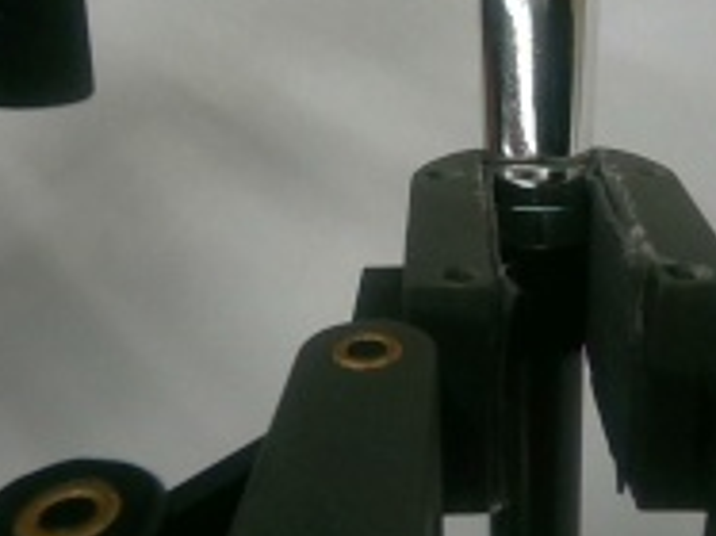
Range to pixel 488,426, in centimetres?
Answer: Its depth is about 7.8 cm.
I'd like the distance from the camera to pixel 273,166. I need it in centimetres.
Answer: 24.0 cm, roughly.
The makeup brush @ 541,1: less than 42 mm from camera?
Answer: Nope
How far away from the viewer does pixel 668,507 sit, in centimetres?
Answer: 7.7 cm from the camera.
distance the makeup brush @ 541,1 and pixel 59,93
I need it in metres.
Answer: I get 0.065 m.
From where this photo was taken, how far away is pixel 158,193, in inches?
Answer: Around 10.4 in.
